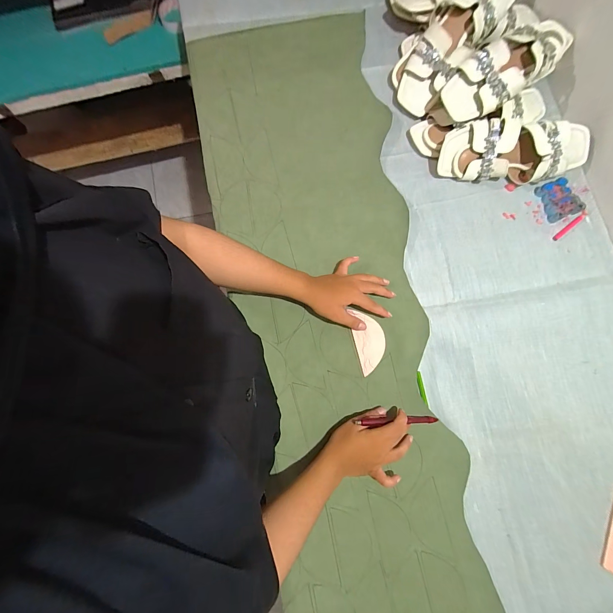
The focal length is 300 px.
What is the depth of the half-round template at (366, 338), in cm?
50.9
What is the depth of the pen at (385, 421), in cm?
46.7
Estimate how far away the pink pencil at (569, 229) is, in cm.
53.3
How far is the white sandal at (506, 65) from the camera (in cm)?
50.9
